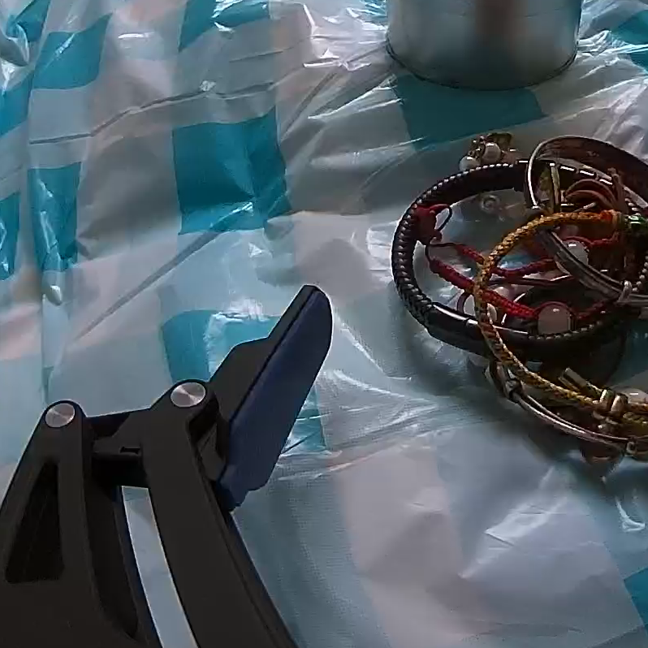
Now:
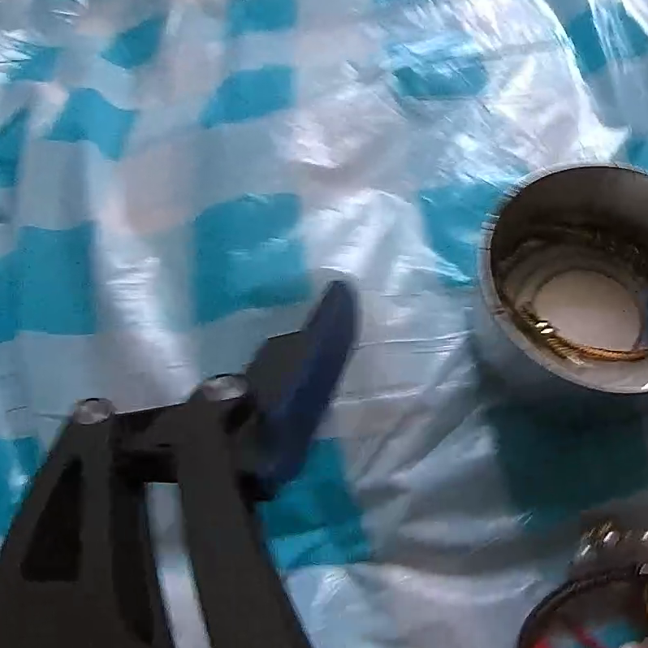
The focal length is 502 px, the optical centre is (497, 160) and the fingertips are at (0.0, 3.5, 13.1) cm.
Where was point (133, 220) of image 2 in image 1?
[138, 17]
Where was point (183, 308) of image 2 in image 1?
[172, 46]
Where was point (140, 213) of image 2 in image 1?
[143, 13]
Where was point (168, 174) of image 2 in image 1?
out of view
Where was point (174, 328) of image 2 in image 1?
[164, 57]
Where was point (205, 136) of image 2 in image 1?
out of view
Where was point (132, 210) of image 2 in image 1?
[137, 13]
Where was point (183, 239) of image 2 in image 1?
[177, 15]
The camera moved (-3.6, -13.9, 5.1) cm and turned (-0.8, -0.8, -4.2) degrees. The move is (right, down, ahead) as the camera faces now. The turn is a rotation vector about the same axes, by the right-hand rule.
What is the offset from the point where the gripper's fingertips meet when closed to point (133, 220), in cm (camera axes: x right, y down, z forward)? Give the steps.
Match in image 1: (138, 17)
Lens distortion: too large to triangulate
Depth ≈ 19.6 cm
Right of the camera ≈ -17.7 cm
Down from the camera ≈ 2.9 cm
Offset = (right, down, depth) - fingertips = (-17.7, 2.9, 19.6) - (0.0, 3.5, 13.1) = (-17.7, -0.6, 6.5) cm
Between the fingers? no
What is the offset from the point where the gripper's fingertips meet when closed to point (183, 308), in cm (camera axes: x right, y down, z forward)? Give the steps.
Match in image 1: (172, 46)
Lens distortion: too large to triangulate
Depth ≈ 17.3 cm
Right of the camera ≈ -13.1 cm
Down from the camera ≈ 6.2 cm
Offset = (right, down, depth) - fingertips = (-13.1, 6.2, 17.3) - (0.0, 3.5, 13.1) = (-13.1, 2.7, 4.2) cm
Between the fingers? no
